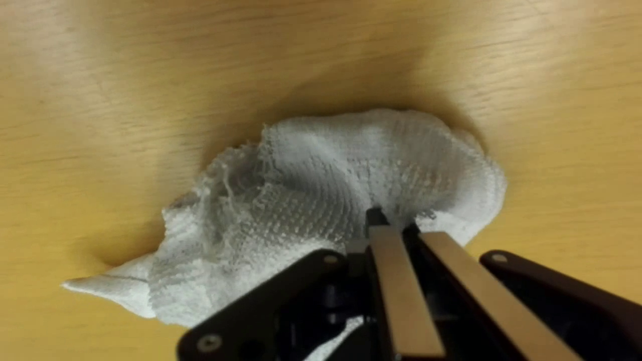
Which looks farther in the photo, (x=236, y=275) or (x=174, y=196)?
(x=174, y=196)

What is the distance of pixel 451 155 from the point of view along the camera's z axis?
173 millimetres

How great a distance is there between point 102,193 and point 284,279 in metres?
0.206

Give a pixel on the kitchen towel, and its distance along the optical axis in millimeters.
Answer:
[290,220], 180 millimeters

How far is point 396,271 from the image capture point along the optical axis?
0.105 m

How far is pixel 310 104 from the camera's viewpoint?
20.2cm

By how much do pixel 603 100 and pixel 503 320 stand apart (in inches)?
6.32

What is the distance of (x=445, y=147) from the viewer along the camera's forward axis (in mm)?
174

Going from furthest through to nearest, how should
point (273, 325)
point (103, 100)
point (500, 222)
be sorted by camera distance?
point (500, 222), point (103, 100), point (273, 325)

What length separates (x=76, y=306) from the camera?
1.110 ft

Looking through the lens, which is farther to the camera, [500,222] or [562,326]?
[500,222]

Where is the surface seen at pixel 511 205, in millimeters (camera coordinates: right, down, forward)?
(118, 14, 231)

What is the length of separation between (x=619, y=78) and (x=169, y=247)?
25.7 cm

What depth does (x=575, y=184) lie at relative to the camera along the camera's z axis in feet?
0.714

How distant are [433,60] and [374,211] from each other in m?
0.082

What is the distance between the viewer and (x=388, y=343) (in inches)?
3.08

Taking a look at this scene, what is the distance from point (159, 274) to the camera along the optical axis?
8.59 inches

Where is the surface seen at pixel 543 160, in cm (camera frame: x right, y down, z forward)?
(12.6, -1.2, 21.0)
